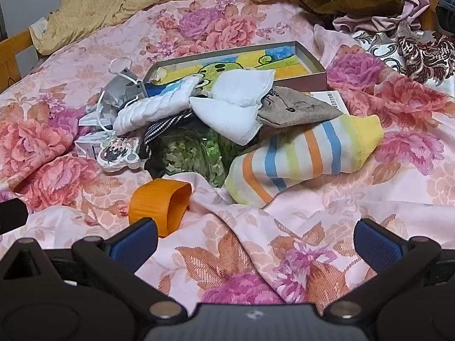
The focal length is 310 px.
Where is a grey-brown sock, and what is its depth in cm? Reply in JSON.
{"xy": [294, 110], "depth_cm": 34.2}
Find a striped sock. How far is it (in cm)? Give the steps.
Location: (306, 157)
Endpoints: (224, 188), (382, 127)
Size in the image = √((382 − 224)² + (188 − 127)²) = 169 px
Physical size ≈ 19.6 cm
Depth = focal length × physical size / size in the image = 310 × 19.6 / 169 = 36.0 cm
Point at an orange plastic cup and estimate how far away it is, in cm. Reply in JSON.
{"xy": [161, 201], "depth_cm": 29.6}
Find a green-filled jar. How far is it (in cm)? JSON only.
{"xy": [190, 155], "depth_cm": 38.5}
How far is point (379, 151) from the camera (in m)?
0.353
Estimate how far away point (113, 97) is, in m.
0.467
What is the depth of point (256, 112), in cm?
36.1
